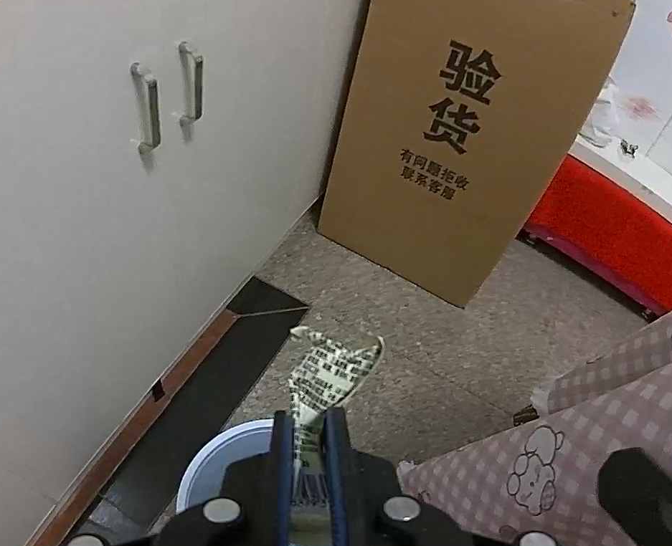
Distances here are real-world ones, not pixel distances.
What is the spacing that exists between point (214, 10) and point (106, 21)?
15.0 centimetres

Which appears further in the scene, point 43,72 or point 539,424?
point 539,424

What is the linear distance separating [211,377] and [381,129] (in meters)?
0.61

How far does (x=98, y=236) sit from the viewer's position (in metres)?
0.42

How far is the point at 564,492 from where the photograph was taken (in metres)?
0.29

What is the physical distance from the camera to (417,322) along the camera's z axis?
1033mm

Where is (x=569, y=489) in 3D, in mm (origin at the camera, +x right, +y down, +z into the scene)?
(191, 167, 286)

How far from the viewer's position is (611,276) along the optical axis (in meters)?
1.21

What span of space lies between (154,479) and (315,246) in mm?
675

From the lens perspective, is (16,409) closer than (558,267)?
Yes

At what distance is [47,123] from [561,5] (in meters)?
0.73

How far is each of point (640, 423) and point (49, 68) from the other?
1.677ft

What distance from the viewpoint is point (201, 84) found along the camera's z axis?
0.43 m

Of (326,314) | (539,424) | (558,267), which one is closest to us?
(539,424)

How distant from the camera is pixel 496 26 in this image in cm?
63.7

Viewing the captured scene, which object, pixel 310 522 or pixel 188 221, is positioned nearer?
pixel 310 522

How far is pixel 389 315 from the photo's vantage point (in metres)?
1.03

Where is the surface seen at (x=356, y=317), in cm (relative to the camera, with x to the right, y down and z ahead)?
(4.6, 10.2, 100.5)

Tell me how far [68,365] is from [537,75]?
0.85 meters

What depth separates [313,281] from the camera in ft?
3.43

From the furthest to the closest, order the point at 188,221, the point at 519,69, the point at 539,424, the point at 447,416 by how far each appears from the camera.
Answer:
the point at 447,416 > the point at 519,69 > the point at 188,221 > the point at 539,424

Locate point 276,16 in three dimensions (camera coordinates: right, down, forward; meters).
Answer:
(-0.073, -0.349, 0.520)

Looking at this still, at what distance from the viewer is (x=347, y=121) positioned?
35.56 inches
